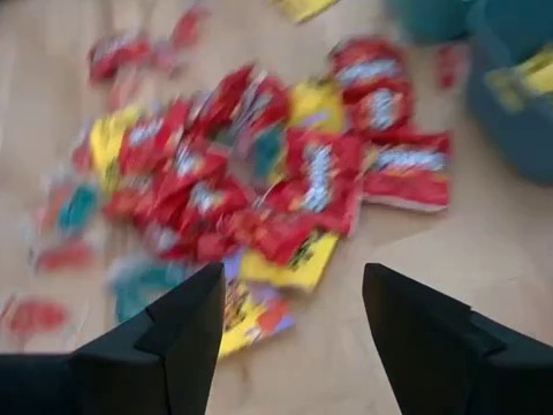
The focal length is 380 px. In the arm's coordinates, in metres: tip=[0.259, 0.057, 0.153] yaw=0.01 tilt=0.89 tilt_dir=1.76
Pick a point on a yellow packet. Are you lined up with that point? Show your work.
Yellow packet: at (298, 276)
Going straight down, the gripper lands at: (331, 356)
Offset right in the picture ~ -0.016 m
Offset up in the picture ~ 0.051 m
Picture right, in the arm's axes = (cos(yaw), sin(yaw)) = (cos(0.01), sin(0.01)) = (1.000, 0.010)
Picture up, in the arm's axes = (-sin(yaw), cos(yaw)) = (-0.010, 1.000)
Move = offset right * picture right + offset up * picture up = -0.016 * (1.000, 0.010) + 0.051 * (-0.010, 1.000) = (-0.017, 0.051) m
New position = tip + move = (0.259, 0.057) + (-0.017, 0.051) = (0.242, 0.108) m
Length of the move = sqrt((-0.017)**2 + 0.051**2) = 0.054 m
Lined up (within 0.02 m)? 0.054 >= 0.02, so no
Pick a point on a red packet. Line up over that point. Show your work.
Red packet: at (406, 176)
Going straight down, the gripper lands at: (331, 356)
Offset right in the picture ~ 0.069 m
Offset up in the picture ~ 0.129 m
Picture right, in the arm's axes = (cos(yaw), sin(yaw)) = (cos(0.01), sin(0.01)) = (1.000, 0.010)
Picture up, in the arm's axes = (-sin(yaw), cos(yaw)) = (-0.010, 1.000)
Move = offset right * picture right + offset up * picture up = 0.069 * (1.000, 0.010) + 0.129 * (-0.010, 1.000) = (0.068, 0.130) m
New position = tip + move = (0.259, 0.057) + (0.068, 0.130) = (0.327, 0.187) m
Length of the move = sqrt(0.068**2 + 0.130**2) = 0.147 m
Lined up before moving (within 0.02 m)? 0.147 >= 0.02, so no
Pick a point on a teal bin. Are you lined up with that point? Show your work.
Teal bin: at (432, 19)
Going straight down, the gripper lands at: (331, 356)
Offset right in the picture ~ 0.120 m
Offset up in the picture ~ 0.286 m
Picture right, in the arm's axes = (cos(yaw), sin(yaw)) = (cos(0.01), sin(0.01)) = (1.000, 0.010)
Picture up, in the arm's axes = (-sin(yaw), cos(yaw)) = (-0.010, 1.000)
Move = offset right * picture right + offset up * picture up = 0.120 * (1.000, 0.010) + 0.286 * (-0.010, 1.000) = (0.117, 0.287) m
New position = tip + move = (0.259, 0.057) + (0.117, 0.287) = (0.376, 0.344) m
Length of the move = sqrt(0.117**2 + 0.287**2) = 0.310 m
Lined up (within 0.02 m)? 0.310 >= 0.02, so no
